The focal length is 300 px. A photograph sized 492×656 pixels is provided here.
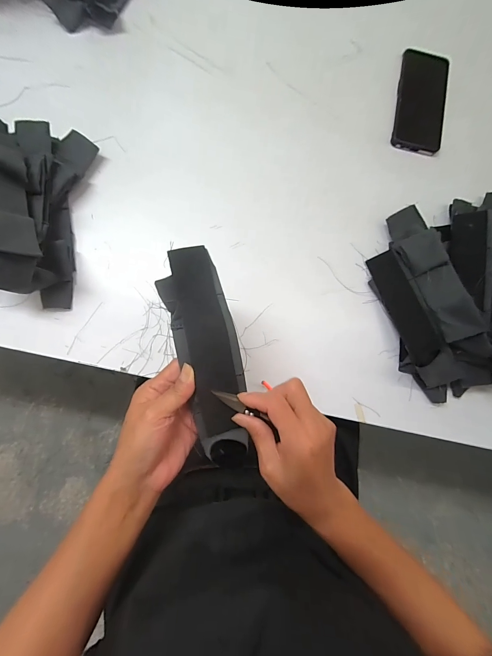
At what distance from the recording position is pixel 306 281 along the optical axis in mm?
434

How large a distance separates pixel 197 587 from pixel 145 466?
0.297 ft

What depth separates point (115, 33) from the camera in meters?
0.449

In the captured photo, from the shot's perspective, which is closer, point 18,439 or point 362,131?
point 362,131

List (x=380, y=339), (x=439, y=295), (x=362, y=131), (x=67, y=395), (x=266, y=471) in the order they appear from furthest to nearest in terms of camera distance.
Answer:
(x=67, y=395)
(x=362, y=131)
(x=380, y=339)
(x=439, y=295)
(x=266, y=471)

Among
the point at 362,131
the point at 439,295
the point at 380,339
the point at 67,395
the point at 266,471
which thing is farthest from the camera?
the point at 67,395

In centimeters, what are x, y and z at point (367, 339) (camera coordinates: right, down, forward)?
(17.4, 1.7, 43.0)

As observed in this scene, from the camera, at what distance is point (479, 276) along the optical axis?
0.392 m

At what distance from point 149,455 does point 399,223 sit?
17.12 inches

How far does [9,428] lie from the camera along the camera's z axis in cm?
112.0

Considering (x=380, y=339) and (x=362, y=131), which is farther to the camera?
(x=362, y=131)

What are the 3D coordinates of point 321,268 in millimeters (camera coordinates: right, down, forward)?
(110, -86, 439)

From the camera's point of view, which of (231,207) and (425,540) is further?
(425,540)

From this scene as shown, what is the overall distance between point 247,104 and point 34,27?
0.324m

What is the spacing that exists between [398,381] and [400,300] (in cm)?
11.6

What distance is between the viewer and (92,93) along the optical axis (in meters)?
0.439

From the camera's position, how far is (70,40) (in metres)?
0.443

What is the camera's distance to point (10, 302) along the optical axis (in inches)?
15.45

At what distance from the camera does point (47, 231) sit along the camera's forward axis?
0.372m

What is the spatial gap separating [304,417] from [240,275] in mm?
242

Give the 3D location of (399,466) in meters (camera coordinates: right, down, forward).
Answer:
(0.620, 0.561, 1.218)

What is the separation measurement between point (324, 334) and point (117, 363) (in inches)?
11.14

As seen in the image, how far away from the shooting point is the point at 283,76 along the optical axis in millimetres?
474
